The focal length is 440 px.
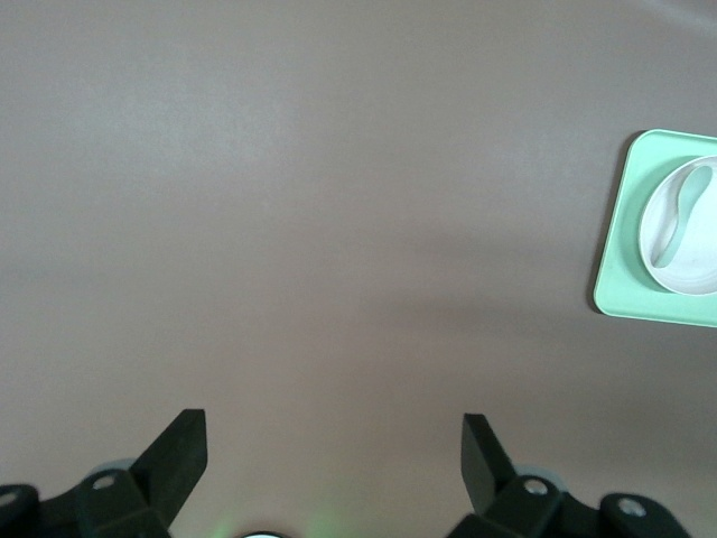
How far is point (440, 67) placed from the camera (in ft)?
1.841

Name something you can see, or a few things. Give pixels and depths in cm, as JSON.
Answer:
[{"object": "plate", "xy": [695, 263], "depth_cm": 61.8}, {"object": "spoon", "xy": [679, 231], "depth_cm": 60.3}]

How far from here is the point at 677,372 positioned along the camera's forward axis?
2.195 ft

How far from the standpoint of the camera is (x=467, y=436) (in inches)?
5.56

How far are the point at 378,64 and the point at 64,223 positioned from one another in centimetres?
46.6

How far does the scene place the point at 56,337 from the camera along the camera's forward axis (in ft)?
1.996

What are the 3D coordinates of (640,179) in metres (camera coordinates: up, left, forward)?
(0.131, -0.388, 0.601)

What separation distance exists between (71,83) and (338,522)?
734 mm

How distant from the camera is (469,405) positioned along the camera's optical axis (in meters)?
0.662

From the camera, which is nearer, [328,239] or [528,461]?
[328,239]

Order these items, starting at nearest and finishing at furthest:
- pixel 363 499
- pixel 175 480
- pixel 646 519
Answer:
pixel 646 519 < pixel 175 480 < pixel 363 499

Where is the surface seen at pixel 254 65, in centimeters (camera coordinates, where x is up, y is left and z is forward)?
(26.5, 13.6, 54.9)

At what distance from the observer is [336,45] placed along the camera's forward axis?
0.549 m

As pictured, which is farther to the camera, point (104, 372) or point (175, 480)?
point (104, 372)

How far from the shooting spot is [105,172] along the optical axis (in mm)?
567

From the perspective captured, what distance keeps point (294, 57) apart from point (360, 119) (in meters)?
0.113

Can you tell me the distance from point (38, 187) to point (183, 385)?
32.8 cm

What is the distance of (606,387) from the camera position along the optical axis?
667mm
